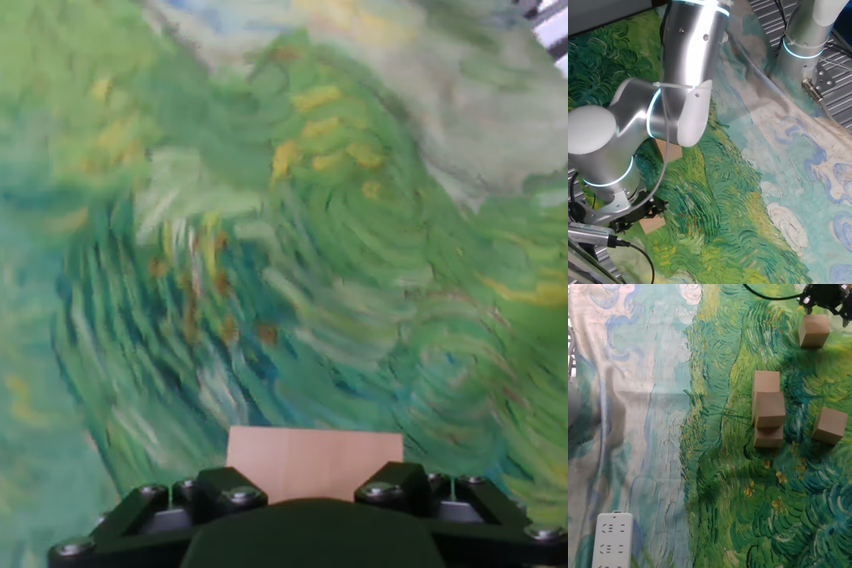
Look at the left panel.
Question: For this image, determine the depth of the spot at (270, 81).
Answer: 39cm

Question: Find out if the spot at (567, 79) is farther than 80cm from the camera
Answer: No

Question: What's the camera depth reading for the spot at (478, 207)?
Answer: 39cm

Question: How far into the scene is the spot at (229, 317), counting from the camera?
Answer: 39cm

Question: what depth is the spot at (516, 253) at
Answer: 38cm

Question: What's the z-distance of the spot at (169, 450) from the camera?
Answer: 39cm

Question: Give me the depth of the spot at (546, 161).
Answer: 38cm

